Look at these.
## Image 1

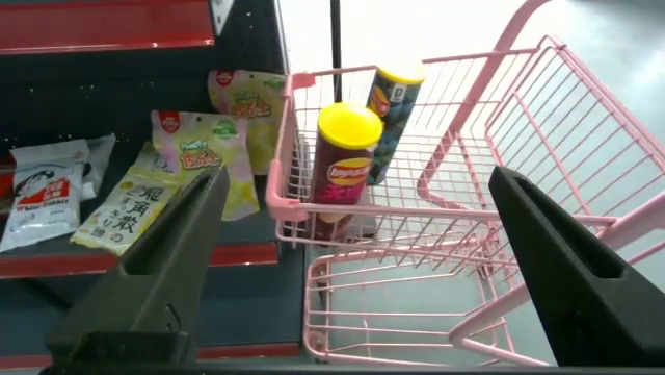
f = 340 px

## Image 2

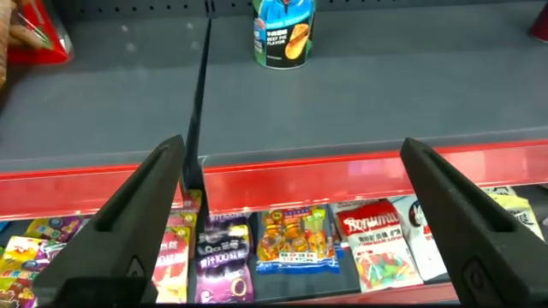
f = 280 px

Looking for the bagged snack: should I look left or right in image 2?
Right.
